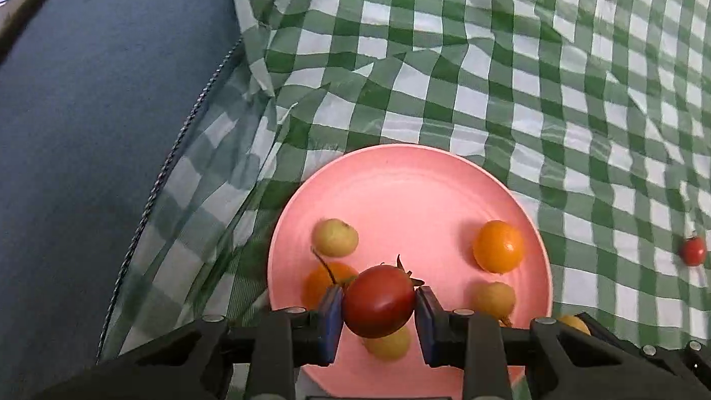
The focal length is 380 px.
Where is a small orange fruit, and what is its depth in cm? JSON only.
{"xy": [498, 248], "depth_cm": 25.3}
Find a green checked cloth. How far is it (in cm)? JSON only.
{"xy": [588, 33], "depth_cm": 39.8}
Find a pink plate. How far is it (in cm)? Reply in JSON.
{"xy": [414, 202], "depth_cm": 28.3}
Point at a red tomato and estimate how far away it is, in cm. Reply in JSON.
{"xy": [380, 300], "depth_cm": 13.2}
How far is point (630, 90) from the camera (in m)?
0.398
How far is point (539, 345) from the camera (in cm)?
8.2
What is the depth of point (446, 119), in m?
0.339
